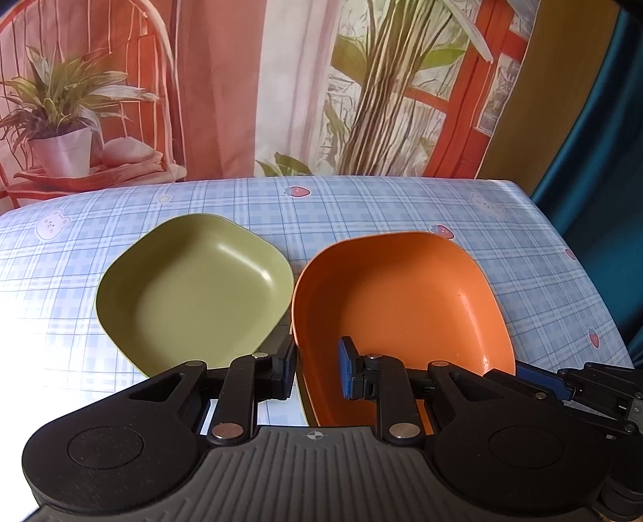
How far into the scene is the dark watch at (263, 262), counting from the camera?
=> This photo doesn't show any dark watch.
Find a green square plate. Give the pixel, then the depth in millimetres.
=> (193, 288), 219 millimeters
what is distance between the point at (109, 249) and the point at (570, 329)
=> Between the point at (109, 249) and the point at (570, 329), the distance is 499 millimeters.
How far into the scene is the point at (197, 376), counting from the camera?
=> From where the picture was taken, the point at (197, 376) is about 81 millimeters away.
